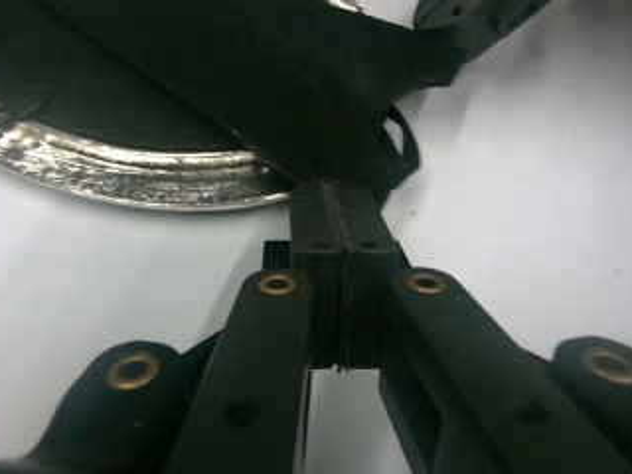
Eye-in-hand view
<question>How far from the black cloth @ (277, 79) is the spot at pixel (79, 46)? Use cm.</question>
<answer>Roughly 5.8 cm.</answer>
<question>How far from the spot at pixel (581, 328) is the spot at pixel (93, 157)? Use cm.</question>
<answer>Roughly 13.3 cm.</answer>
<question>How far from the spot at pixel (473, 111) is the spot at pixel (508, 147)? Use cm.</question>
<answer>Roughly 1.7 cm.</answer>
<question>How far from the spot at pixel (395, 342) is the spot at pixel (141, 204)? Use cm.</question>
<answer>Roughly 7.6 cm.</answer>
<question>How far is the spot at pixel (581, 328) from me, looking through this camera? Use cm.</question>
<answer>Approximately 11.6 cm.</answer>
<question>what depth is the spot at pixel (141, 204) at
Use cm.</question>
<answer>About 11.2 cm from the camera.</answer>
